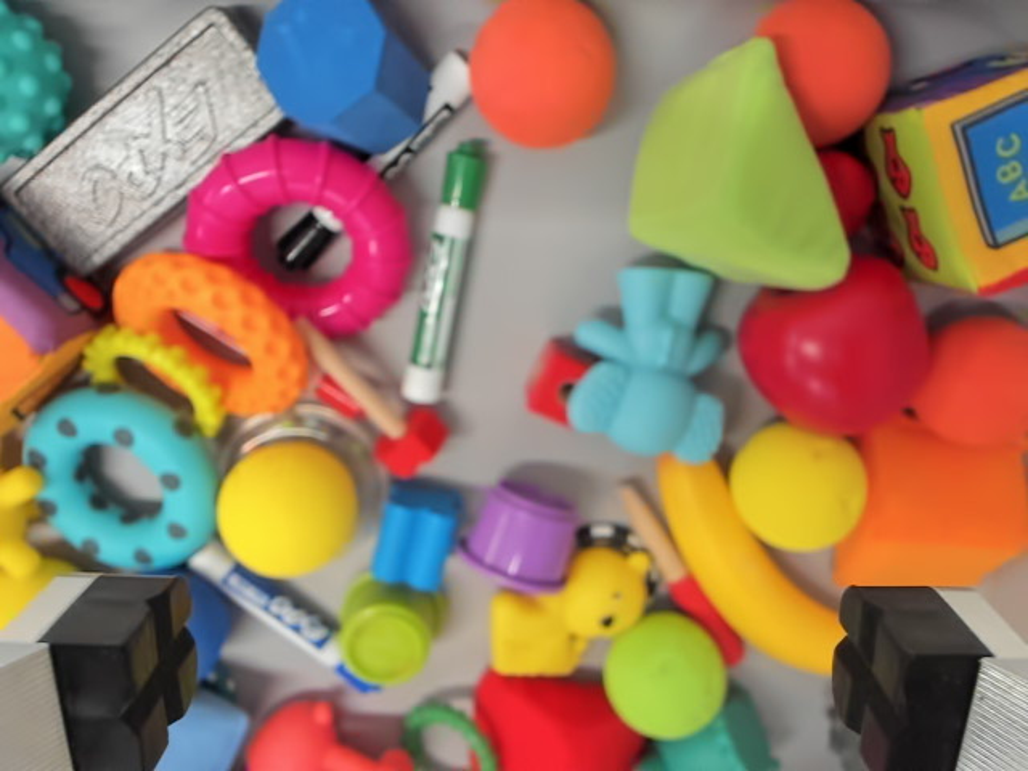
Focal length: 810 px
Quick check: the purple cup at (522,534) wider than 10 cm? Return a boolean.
False
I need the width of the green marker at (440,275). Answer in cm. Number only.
1.8
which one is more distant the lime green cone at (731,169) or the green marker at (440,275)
green marker
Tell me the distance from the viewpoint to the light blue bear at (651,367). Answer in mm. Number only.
369
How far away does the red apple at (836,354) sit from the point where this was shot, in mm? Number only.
342
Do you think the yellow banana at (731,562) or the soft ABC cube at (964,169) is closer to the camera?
soft ABC cube
